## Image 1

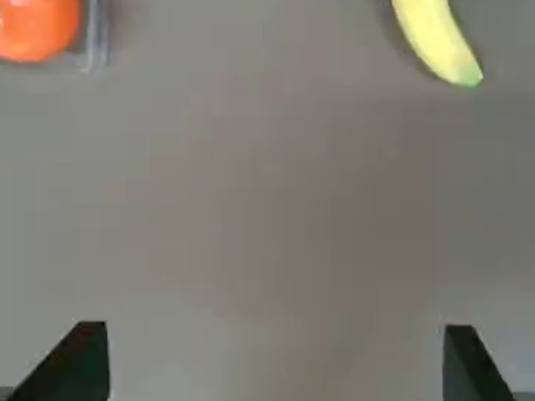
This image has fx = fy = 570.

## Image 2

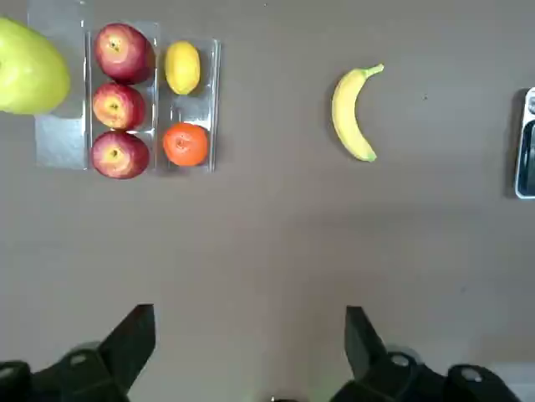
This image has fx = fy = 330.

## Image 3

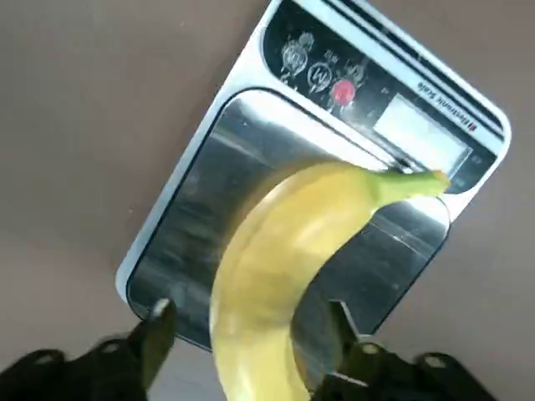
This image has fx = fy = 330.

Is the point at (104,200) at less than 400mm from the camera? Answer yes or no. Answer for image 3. yes
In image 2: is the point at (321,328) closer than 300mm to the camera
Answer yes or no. no
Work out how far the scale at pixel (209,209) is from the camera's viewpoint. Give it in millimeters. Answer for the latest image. The camera sees the scale at pixel (209,209) at a depth of 175mm.
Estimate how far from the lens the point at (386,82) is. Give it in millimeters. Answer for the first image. The point at (386,82) lies at roughly 462mm from the camera.
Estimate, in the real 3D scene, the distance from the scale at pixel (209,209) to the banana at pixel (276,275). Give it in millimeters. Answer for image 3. Taking depth into account, the scale at pixel (209,209) and the banana at pixel (276,275) are 53mm apart.
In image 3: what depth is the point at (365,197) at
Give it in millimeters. From the lens, the point at (365,197) is about 154mm away.
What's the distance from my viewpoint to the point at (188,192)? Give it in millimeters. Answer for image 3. The image puts the point at (188,192) at a depth of 173mm.
